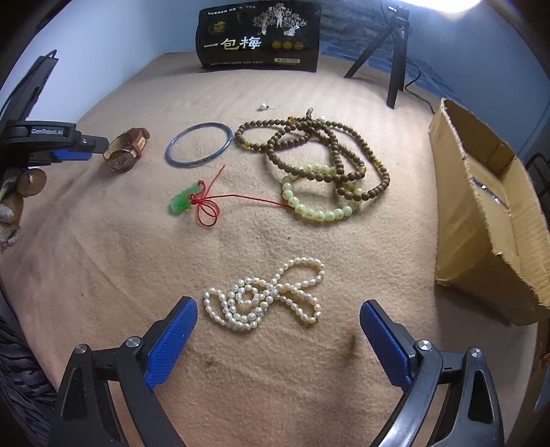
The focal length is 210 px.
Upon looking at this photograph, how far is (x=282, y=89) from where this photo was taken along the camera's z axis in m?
0.254

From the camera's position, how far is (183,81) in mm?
292

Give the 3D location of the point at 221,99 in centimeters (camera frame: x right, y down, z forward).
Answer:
(-7.6, -19.2, 23.9)

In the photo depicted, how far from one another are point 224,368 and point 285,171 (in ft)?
0.483

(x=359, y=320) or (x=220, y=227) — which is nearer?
(x=359, y=320)

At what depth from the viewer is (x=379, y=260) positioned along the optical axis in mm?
137

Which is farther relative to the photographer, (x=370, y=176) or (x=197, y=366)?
(x=370, y=176)

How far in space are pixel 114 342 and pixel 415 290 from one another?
0.222m

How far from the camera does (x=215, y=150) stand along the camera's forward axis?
18.5cm

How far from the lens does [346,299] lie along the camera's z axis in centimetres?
12.5

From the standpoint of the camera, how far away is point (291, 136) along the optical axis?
0.196 metres

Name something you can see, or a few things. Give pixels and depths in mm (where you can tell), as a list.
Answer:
- black printed bag (258, 38)
- metal bangle (198, 144)
- small white bead (264, 107): 220 mm
- ring-light tripod (395, 58)
- pale green bead bracelet (316, 206)
- white pearl necklace (265, 296)

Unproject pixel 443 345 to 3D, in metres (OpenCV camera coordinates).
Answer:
(0.124, 0.079, 0.105)

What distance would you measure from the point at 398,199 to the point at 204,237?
0.532 feet

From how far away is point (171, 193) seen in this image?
0.162 metres

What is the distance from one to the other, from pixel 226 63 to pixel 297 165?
327 millimetres

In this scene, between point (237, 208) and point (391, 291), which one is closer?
point (391, 291)

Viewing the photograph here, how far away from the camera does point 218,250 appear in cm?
14.0
